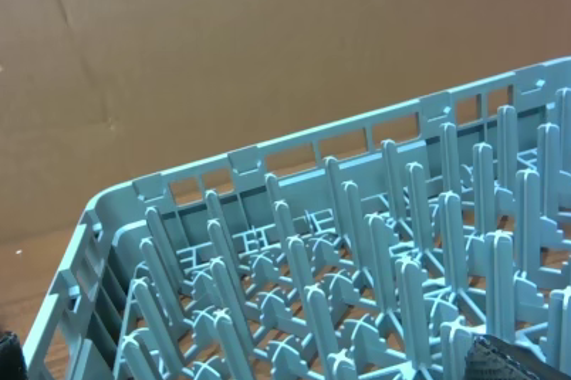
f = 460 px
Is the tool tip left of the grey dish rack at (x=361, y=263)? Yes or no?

yes

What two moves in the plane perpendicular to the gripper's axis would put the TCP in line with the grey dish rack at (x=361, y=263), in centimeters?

right by 10.1 cm, down by 15.3 cm

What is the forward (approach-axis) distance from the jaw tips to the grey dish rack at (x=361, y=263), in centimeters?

26.6 cm

